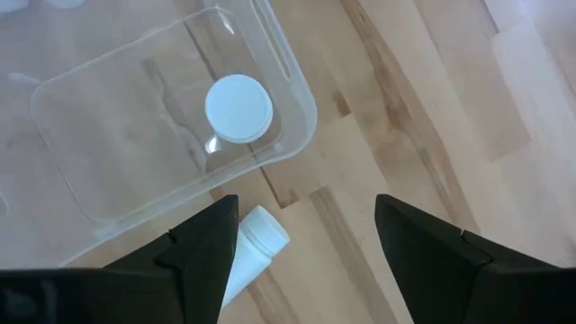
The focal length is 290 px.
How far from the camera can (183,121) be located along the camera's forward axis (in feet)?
0.763

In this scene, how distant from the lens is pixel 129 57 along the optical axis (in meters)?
0.228

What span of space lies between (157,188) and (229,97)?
0.383 feet

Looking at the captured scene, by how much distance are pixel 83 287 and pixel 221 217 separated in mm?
50

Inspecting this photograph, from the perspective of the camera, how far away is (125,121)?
23.0 cm

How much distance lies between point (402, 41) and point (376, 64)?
2.9cm

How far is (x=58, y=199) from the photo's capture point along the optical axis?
0.228 m

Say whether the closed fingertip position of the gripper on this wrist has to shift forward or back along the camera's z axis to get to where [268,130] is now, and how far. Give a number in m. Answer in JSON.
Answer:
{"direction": "forward", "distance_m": 0.128}

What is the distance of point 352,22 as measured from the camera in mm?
239

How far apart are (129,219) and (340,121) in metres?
0.187

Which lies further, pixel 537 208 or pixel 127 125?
pixel 537 208

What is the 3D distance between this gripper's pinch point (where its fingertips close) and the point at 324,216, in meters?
0.139

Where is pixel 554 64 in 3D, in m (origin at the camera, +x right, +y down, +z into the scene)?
(0.234, -0.083, 0.253)

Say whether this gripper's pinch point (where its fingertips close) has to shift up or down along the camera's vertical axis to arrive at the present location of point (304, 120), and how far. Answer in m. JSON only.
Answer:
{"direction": "up", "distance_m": 0.051}

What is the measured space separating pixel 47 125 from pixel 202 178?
0.125m

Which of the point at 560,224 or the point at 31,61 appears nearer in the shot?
the point at 31,61

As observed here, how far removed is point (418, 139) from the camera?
0.247 metres

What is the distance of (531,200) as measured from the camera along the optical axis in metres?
0.258

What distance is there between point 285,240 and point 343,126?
4.04 inches

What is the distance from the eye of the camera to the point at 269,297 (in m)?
0.243

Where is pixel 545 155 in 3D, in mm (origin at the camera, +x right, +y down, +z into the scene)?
(230, -4, 257)

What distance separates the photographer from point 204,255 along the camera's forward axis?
71 mm

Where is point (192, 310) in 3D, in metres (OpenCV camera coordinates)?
(-0.021, 0.034, 0.066)

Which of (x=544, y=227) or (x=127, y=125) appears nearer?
(x=127, y=125)

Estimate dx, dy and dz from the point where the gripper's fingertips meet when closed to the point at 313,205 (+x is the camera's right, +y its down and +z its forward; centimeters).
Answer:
(1.2, 1.9, 13.4)
